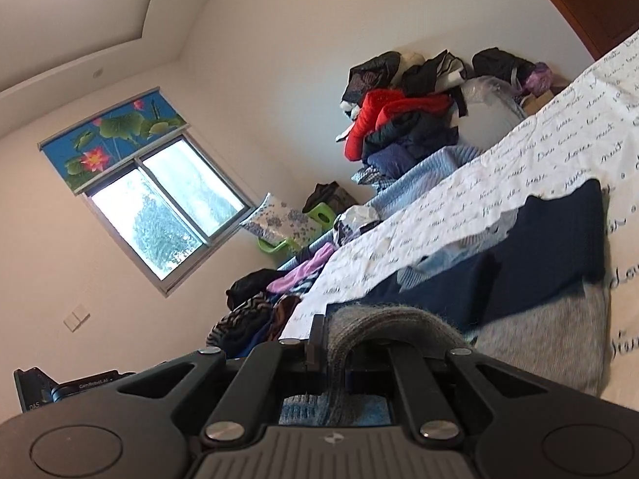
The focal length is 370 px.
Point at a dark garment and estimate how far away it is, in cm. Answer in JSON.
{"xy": [249, 284], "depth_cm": 144.3}
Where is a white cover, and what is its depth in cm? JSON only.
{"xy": [626, 106], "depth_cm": 35.4}
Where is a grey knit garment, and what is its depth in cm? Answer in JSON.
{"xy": [558, 342], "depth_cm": 23.1}
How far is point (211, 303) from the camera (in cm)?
245.9
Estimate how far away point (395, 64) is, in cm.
209.9
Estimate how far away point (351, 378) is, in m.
0.090
